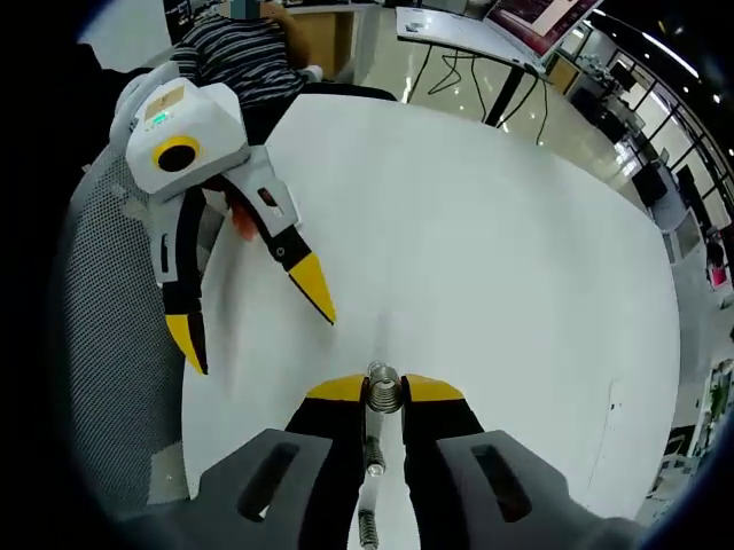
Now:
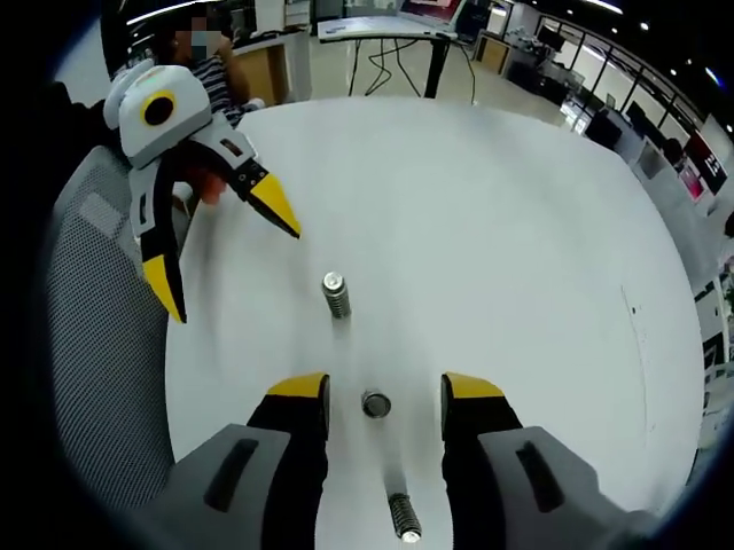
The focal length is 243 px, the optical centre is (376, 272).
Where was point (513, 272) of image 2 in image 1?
[519, 367]
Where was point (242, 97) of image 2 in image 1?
[300, 62]
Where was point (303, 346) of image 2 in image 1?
hidden
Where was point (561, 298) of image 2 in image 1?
[550, 396]
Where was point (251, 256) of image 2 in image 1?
[277, 292]
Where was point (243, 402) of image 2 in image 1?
[253, 428]
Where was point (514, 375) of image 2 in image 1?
hidden
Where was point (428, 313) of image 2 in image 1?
hidden
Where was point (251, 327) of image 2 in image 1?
[269, 367]
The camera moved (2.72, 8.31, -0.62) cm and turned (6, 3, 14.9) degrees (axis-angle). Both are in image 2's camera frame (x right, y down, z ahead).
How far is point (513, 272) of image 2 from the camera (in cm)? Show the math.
In image 1: (519, 367)
Lens distortion: too large to triangulate
Depth by eye ≈ 22.0 cm
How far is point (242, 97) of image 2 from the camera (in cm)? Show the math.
In image 1: (300, 62)
Lens distortion: too large to triangulate
Depth by eye ≈ 66.3 cm
